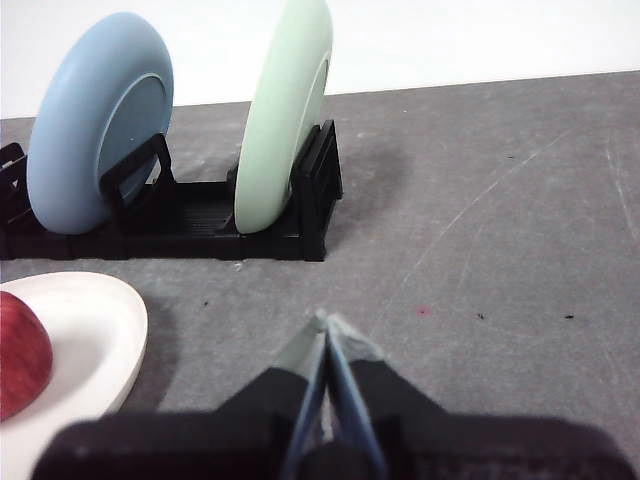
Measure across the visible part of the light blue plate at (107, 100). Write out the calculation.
Real size ≈ 17.6 cm
Edges: (34, 212), (157, 33)
Size in pixels = √((157 − 34)² + (212 − 33)²) = 217 px
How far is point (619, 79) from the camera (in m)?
0.636
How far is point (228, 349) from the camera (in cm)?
29.7
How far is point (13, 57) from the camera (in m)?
0.808
